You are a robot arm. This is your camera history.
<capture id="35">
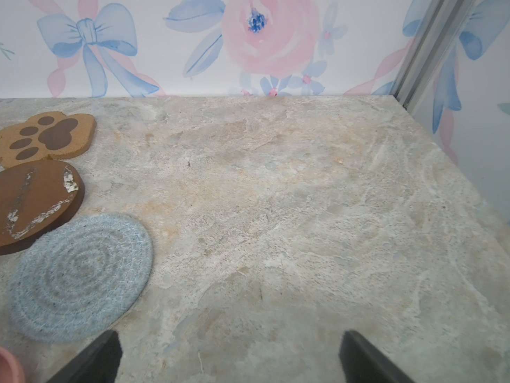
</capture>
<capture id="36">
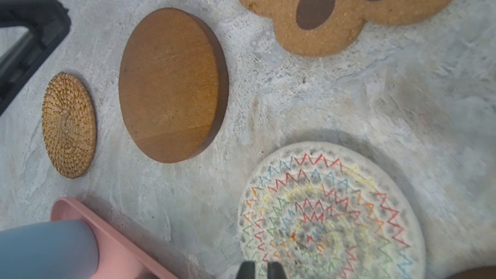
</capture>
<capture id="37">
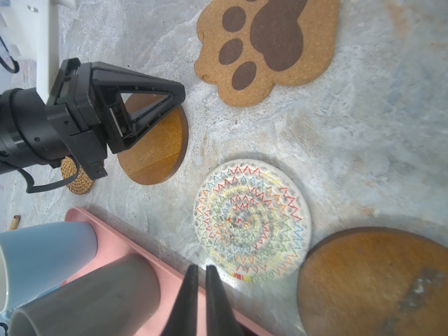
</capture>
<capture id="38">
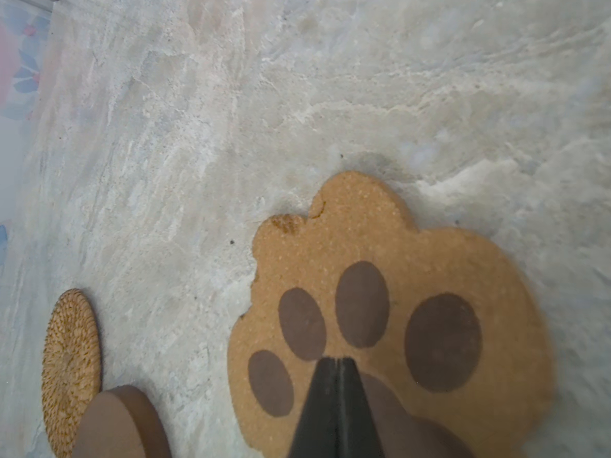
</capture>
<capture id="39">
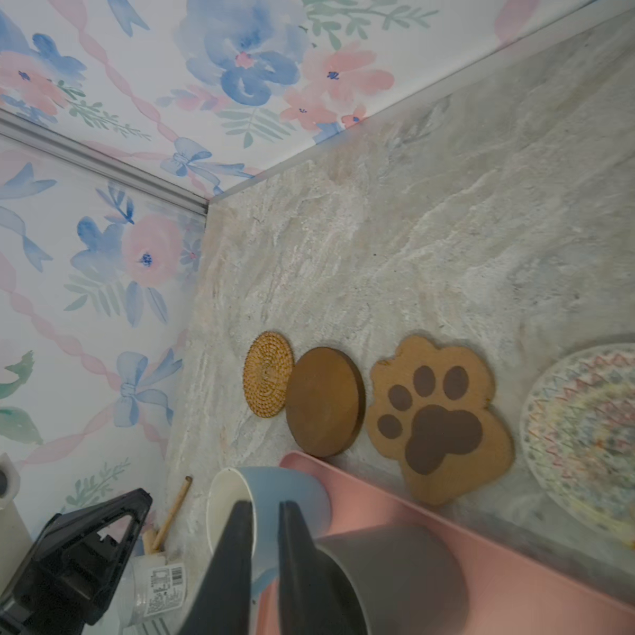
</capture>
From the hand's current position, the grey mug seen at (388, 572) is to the right.
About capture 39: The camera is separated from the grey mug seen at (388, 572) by 22.0 centimeters.
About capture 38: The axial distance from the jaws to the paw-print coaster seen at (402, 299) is 1.5 centimeters.
